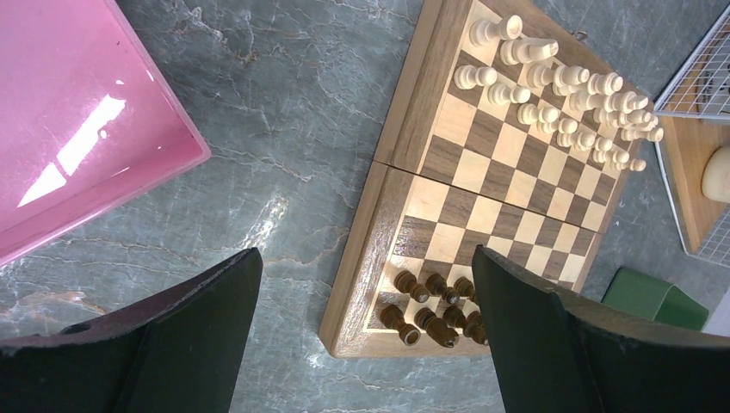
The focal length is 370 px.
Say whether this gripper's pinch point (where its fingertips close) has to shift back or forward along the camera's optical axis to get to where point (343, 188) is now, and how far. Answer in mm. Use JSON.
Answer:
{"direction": "forward", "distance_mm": 113}

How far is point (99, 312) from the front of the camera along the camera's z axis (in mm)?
209

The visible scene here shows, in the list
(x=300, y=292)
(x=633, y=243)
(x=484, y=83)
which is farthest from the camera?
(x=633, y=243)

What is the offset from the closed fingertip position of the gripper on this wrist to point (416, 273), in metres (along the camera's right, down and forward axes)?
(0.036, 0.031, 0.131)

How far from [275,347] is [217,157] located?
14.2 cm

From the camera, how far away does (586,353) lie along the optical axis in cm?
7.2

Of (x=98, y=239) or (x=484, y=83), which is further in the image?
(x=484, y=83)

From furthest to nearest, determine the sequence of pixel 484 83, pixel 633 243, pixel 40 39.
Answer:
pixel 633 243, pixel 484 83, pixel 40 39

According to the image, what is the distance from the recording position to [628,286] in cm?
48.4

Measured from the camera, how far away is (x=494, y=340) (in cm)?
12.3

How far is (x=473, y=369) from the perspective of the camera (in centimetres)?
39.3

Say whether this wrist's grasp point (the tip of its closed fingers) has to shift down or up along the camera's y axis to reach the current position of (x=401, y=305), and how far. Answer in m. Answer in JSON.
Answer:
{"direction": "down", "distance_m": 0.056}

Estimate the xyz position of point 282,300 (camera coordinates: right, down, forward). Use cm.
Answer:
(-6.2, 6.6, 26.2)

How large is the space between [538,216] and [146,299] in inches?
12.52

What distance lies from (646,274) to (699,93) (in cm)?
25.2

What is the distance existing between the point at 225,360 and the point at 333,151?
16.4 cm

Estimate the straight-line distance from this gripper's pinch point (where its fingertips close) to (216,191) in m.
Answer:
0.119

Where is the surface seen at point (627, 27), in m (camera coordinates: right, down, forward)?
(0.254, -0.178, 0.363)

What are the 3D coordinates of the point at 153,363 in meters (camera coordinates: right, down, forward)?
(-0.044, 0.031, 0.074)

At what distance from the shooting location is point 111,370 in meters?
0.062

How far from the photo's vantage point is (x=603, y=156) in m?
0.348

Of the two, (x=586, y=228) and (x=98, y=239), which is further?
(x=586, y=228)

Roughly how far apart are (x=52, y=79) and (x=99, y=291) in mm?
112

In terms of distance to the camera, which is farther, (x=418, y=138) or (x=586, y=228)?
(x=586, y=228)

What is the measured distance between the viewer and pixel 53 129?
0.574 feet

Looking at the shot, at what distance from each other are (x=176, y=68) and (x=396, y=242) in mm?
171

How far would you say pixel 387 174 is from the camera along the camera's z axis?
0.818ft
